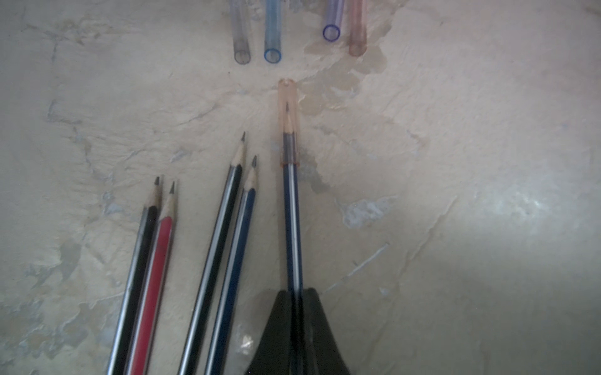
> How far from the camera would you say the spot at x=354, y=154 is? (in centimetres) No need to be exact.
11
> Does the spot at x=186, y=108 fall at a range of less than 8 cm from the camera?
no
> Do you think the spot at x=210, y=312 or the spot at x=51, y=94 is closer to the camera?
spot at x=210, y=312
